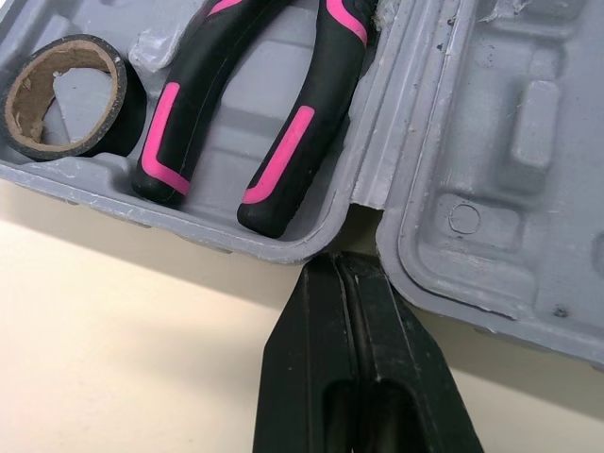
By my estimate, pixel <21, 390> is 4 inches from the camera.
The camera's distance to pixel <427, 129> comes out to 3 inches.
Pixel <493, 392> lies at roughly 3 inches from the camera.
Looking through the camera, pixel <562, 435> is about 3 inches away.
From the viewpoint of this photo, pixel <322, 243> is 3 inches away.
